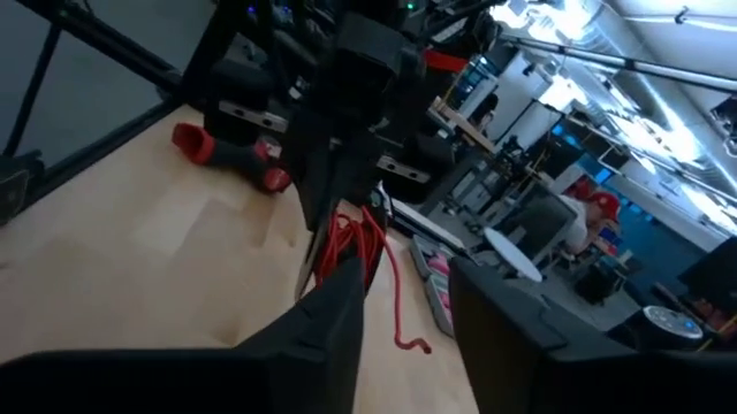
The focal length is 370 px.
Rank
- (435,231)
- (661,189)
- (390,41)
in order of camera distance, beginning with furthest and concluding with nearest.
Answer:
(661,189) > (435,231) > (390,41)

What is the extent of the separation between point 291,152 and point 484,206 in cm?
445.3

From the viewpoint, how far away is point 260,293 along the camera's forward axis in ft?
1.340

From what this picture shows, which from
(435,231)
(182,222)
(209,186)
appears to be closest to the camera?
(182,222)

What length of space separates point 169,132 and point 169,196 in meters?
0.151

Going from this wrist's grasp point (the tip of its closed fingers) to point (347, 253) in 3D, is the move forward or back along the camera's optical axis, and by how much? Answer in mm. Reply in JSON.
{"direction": "forward", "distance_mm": 94}

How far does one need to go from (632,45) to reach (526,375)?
4967 mm

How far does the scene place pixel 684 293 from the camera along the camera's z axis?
2334 millimetres

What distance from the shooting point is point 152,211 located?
400 mm

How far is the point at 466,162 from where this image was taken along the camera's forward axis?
292.6 centimetres

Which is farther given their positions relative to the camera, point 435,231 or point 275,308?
point 435,231

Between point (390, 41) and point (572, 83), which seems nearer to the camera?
point (390, 41)

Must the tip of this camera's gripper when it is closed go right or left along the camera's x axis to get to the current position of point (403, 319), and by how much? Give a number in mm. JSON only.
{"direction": "right", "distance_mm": 37}

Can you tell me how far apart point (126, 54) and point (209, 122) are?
0.480 metres

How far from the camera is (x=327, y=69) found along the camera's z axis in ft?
0.837

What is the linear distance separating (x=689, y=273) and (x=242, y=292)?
298.5cm

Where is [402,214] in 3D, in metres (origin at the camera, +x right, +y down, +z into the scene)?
(0.070, 0.013, 0.857)

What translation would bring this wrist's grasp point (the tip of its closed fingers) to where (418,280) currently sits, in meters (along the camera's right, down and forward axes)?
(0.076, 0.113, 0.582)

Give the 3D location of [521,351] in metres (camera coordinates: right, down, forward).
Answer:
(0.025, 0.024, 0.063)

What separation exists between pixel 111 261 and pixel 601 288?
218.03 inches

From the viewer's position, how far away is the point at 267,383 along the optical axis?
3.4cm

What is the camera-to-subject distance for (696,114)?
4.118 metres

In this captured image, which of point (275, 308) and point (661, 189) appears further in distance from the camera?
point (661, 189)

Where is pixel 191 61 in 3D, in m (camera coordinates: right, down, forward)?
(-0.298, -0.244, 0.613)

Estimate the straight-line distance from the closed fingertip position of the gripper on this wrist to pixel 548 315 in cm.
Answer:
4.6

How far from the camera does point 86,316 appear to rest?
0.276 metres

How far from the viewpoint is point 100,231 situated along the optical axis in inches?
13.35
